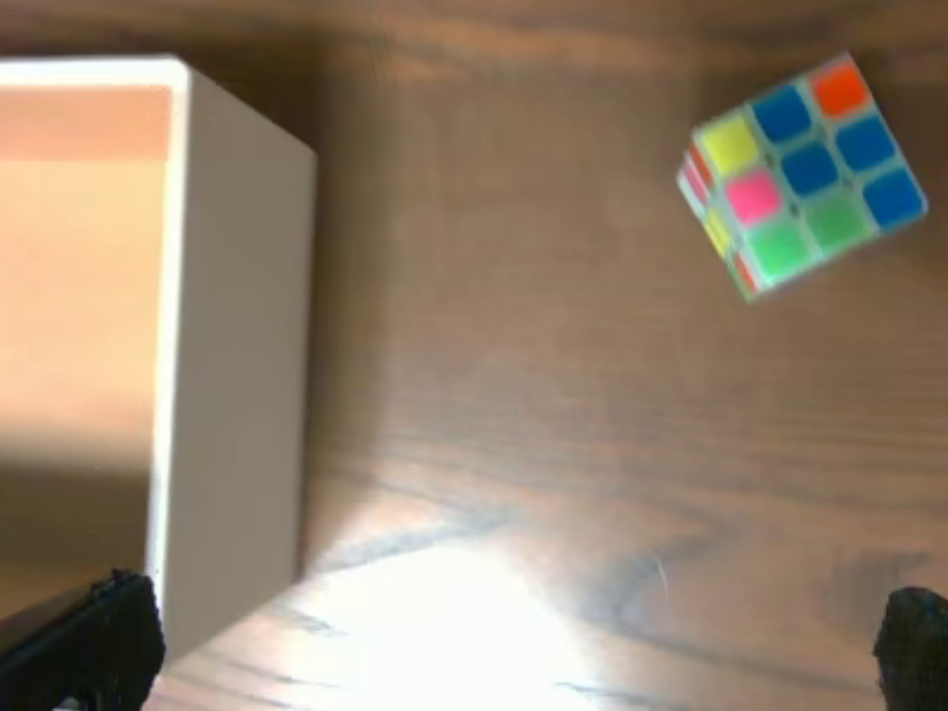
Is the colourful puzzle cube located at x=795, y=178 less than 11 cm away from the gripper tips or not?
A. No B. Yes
A

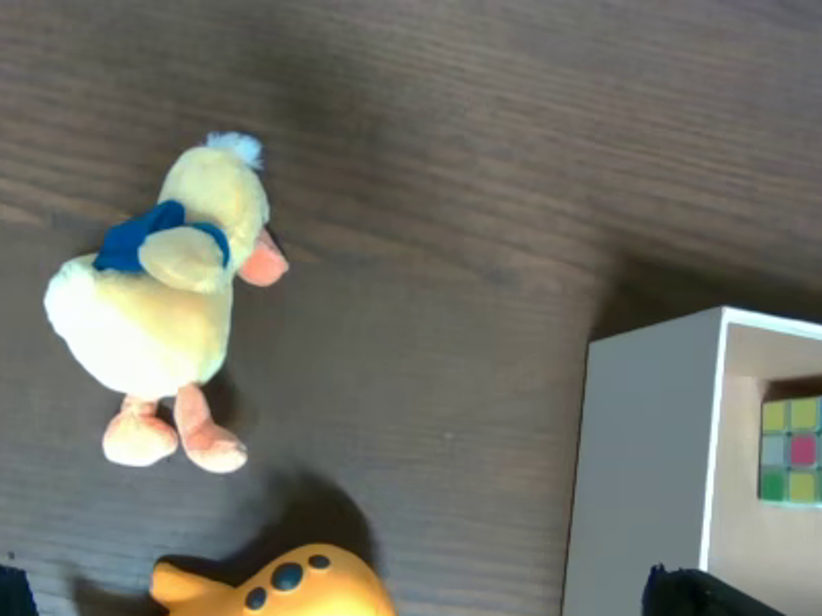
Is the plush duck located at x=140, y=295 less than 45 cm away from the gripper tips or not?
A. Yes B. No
A

